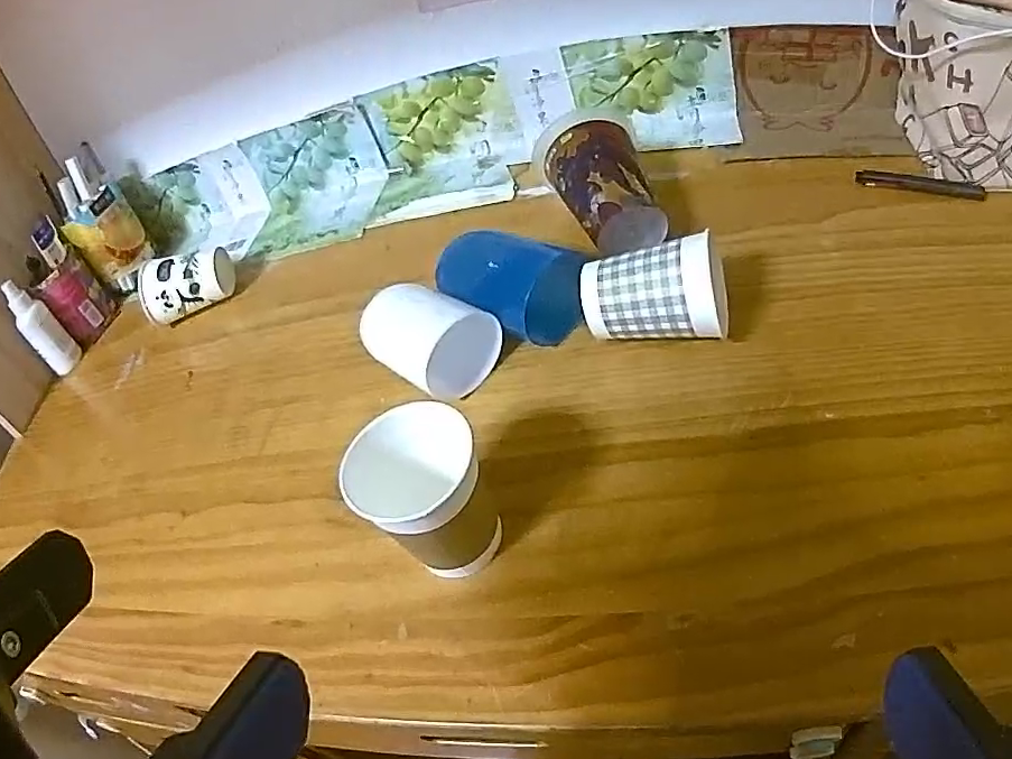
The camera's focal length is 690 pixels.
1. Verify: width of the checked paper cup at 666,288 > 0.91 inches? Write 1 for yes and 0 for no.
1
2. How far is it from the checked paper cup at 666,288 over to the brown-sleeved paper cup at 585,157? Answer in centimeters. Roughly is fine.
16
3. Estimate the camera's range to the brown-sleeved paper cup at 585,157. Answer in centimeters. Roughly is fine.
49
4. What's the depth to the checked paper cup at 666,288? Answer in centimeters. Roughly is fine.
41
